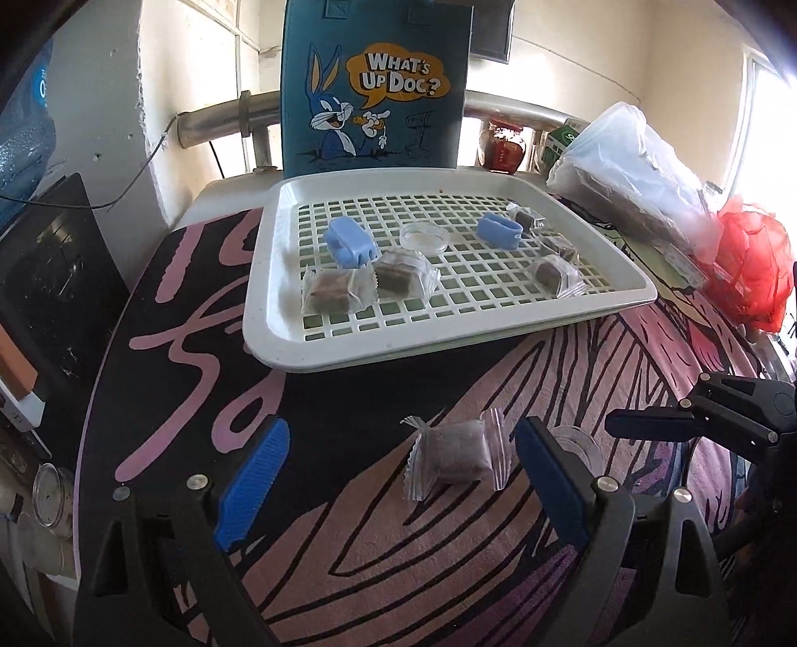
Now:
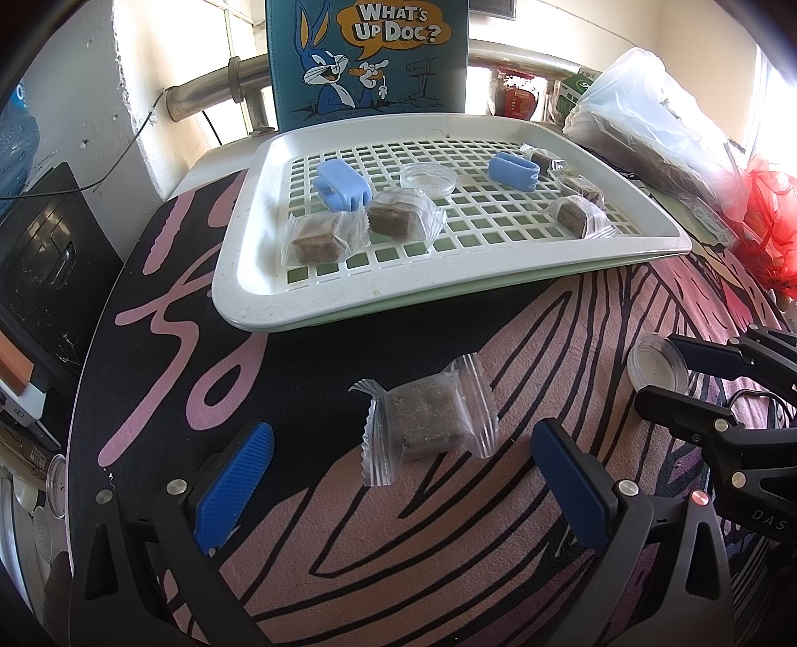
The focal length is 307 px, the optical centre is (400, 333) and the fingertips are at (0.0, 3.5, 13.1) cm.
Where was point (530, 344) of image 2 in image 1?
[508, 386]
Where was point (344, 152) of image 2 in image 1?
[347, 202]
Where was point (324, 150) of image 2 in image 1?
[327, 199]
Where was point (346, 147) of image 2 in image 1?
[348, 198]
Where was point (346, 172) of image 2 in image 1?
[354, 229]
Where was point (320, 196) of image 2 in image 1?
[328, 248]
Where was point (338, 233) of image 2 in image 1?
[351, 289]
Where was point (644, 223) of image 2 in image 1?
[615, 276]
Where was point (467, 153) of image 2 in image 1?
[458, 209]
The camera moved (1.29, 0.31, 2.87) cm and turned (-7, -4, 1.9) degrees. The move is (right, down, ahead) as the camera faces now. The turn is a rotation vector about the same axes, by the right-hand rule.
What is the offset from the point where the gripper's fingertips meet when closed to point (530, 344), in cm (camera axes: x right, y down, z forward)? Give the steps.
In image 1: (508, 386)
Lens distortion: small
Corrected for the turn = (508, 386) rotated by (7, 4, -1.9) degrees = (532, 345)
Disparity in x = 532 - 530 = 2 px, too small to triangulate
Estimated depth ≈ 13.8 cm
Right of the camera ≈ 6.3 cm
Down from the camera ≈ 0.5 cm
Offset = (right, down, depth) - fingertips = (6.3, 0.5, 13.8) - (0.0, 3.5, 13.1) = (6.3, -3.0, 0.7) cm
Between the fingers? no
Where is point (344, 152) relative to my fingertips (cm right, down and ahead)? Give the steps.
In image 1: (347, 202)
Lens distortion: too large to triangulate
Estimated depth ≈ 26.1 cm
Right of the camera ≈ -5.5 cm
Down from the camera ≈ -18.0 cm
Offset = (right, down, depth) - fingertips = (-5.5, -18.0, 26.1) - (0.0, 3.5, 13.1) = (-5.5, -21.5, 13.0) cm
Between the fingers? no
